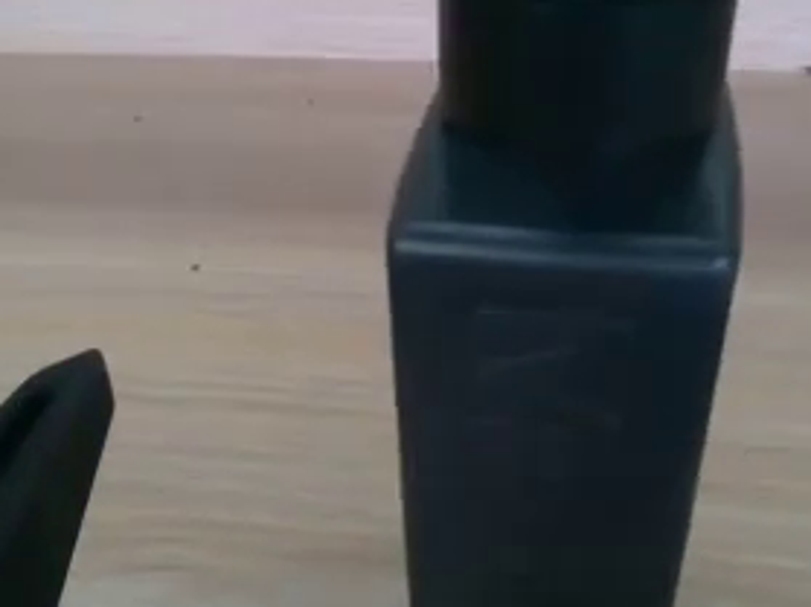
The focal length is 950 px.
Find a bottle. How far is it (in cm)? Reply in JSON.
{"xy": [562, 477], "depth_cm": 11.3}
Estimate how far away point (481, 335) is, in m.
0.101
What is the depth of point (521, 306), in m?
0.098
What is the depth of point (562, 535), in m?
0.119
